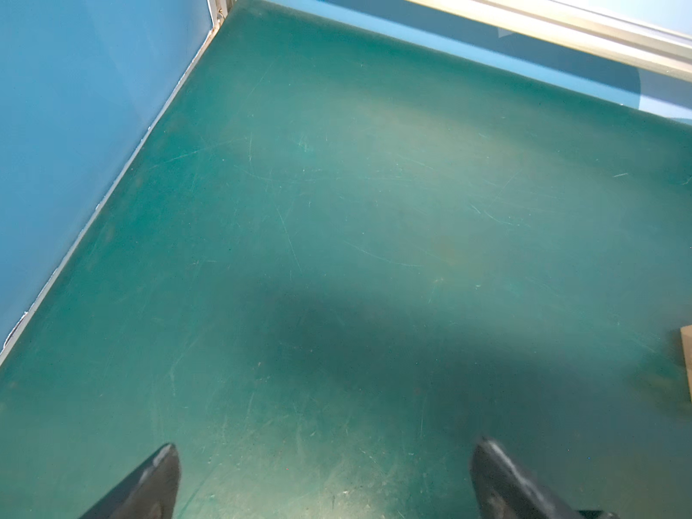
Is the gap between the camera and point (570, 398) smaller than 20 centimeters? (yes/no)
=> no
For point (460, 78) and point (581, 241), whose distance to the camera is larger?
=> point (460, 78)
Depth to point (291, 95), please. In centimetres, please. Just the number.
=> 38.5
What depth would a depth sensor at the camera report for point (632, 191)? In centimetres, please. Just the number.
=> 40.5
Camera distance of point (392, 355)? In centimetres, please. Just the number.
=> 26.5
